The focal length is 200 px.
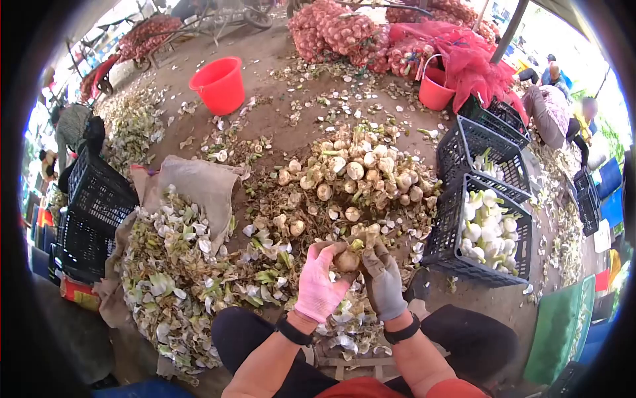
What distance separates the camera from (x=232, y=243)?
2.330 feet

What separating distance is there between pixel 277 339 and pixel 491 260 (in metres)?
0.69

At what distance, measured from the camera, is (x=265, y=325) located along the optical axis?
303 millimetres

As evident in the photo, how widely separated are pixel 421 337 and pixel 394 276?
0.13 metres

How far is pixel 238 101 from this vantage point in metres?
0.97

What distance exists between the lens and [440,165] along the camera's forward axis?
861 mm

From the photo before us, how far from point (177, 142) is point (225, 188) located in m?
0.64

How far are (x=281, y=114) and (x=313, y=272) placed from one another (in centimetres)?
91.5

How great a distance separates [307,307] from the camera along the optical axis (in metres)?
0.28

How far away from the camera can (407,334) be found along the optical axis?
271 millimetres

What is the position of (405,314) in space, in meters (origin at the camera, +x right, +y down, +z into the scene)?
(0.129, 0.199, 0.285)

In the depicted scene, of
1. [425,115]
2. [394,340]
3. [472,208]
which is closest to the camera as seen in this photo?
[394,340]

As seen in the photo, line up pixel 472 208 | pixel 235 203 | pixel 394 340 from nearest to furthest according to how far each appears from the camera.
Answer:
pixel 394 340 < pixel 472 208 < pixel 235 203

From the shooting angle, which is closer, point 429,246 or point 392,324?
point 392,324

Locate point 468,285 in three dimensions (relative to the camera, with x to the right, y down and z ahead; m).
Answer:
(0.587, 0.379, 0.649)

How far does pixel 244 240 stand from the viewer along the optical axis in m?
0.72

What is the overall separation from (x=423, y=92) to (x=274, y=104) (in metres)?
0.87

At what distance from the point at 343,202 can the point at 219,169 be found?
1.715ft

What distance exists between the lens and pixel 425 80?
35.92 inches

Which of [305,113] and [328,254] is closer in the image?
[328,254]

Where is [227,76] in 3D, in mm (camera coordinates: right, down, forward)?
(-494, -576, 762)

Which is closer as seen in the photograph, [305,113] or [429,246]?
[429,246]

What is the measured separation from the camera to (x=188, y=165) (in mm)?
774
